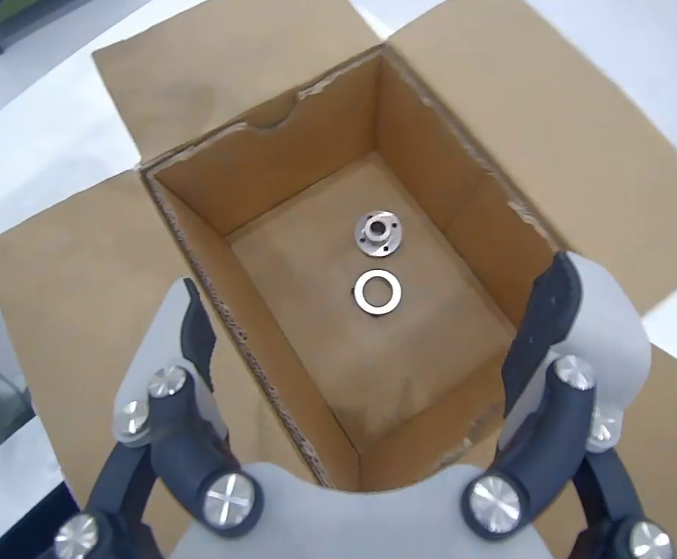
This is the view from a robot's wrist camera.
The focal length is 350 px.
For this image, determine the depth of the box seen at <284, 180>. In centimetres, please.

38.7 cm

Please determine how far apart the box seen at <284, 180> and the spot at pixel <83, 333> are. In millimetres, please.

229 mm

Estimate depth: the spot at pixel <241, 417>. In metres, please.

0.227 m

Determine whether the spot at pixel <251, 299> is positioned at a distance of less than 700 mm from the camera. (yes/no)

yes

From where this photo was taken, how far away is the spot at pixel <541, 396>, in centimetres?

6.9 cm

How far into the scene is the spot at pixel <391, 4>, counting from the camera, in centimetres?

134.7 cm

